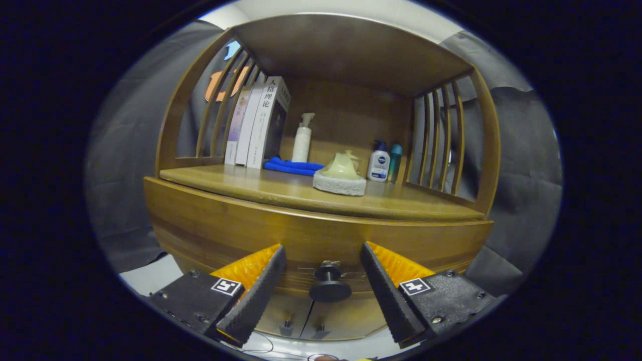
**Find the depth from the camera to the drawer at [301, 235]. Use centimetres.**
Approx. 13.5 centimetres

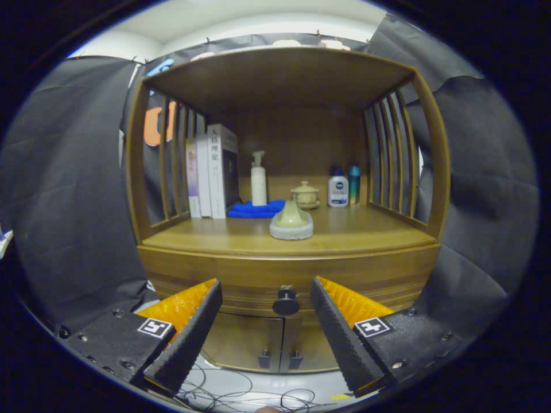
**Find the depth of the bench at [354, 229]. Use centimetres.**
Approx. 32.3 centimetres

